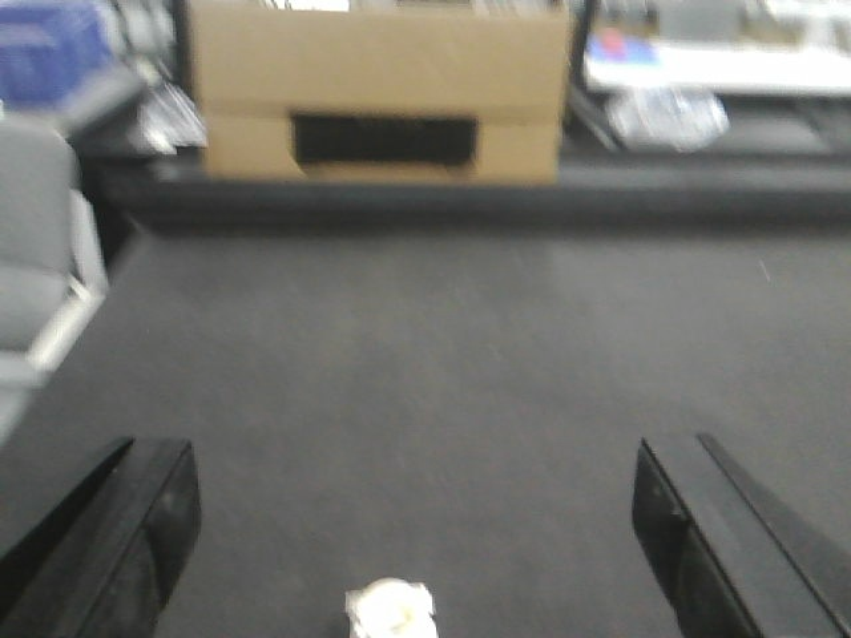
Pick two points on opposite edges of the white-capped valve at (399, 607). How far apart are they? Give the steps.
Real size ~ 5.0 cm
Endpoints: (345, 607), (434, 607)
Size in the image = 434 - 345 = 89 px
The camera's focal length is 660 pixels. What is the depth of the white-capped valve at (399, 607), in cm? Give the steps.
Distance from the camera = focal length * real size / size in the image = 660 * 5.0 / 89 = 37.1 cm
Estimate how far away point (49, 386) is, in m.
0.62
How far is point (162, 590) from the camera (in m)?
0.10
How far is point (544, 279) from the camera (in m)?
0.82
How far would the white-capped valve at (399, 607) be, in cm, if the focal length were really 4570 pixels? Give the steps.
Distance from the camera = focal length * real size / size in the image = 4570 * 5.0 / 89 = 256.7 cm
